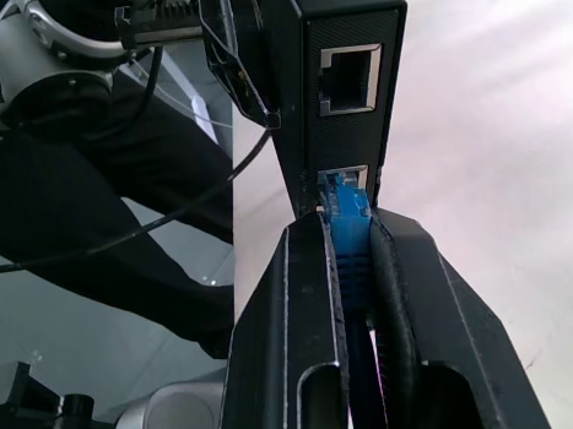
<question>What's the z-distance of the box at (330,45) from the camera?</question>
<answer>0.083 metres</answer>
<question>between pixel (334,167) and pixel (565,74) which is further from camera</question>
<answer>pixel (565,74)</answer>
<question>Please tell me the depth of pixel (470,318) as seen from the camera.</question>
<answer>0.065 metres</answer>
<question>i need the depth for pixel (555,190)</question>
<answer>0.228 metres</answer>
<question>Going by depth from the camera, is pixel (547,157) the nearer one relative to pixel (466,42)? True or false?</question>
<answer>true</answer>
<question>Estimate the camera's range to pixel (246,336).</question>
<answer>0.067 metres</answer>
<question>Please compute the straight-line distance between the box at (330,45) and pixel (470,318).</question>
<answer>0.050 metres</answer>
